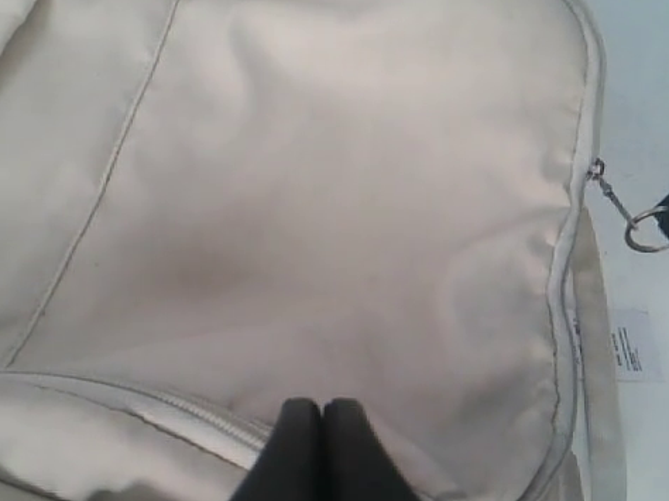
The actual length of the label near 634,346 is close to 5.0cm.
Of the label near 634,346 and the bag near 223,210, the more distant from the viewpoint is the label.
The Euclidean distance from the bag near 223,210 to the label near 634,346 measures 30.0cm.
